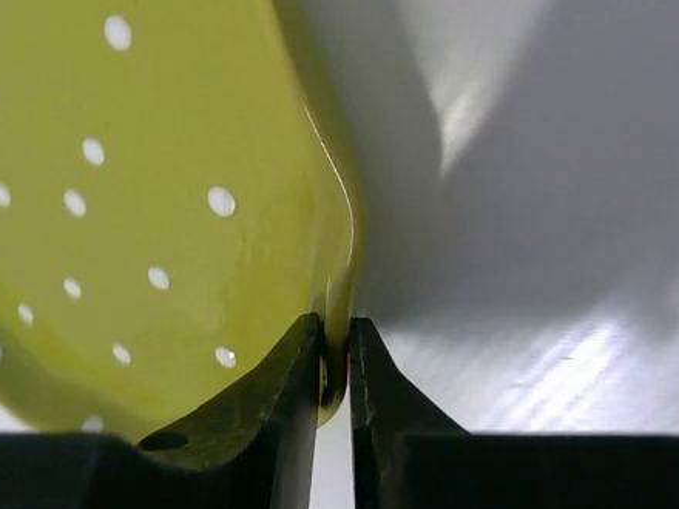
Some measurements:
Pick the nearer of the surface at x=539, y=168 and the surface at x=420, y=306.
Answer:
Should be the surface at x=539, y=168.
how far between the surface at x=420, y=306 and the surface at x=525, y=79
Measure in inches. Round it.
Answer:
Estimated: 2 in.
Is the surface at x=105, y=273 at less than 3.1 in from the camera? (yes/no)
Answer:
No.
Please tell me the depth of the surface at x=525, y=79 as seen from the camera. Measure in inches. Round it.
Answer:
About 4 in from the camera.
The surface at x=218, y=147 is how far from the camera? Measure in inches. Round it.
Answer:
Its depth is about 5 in.
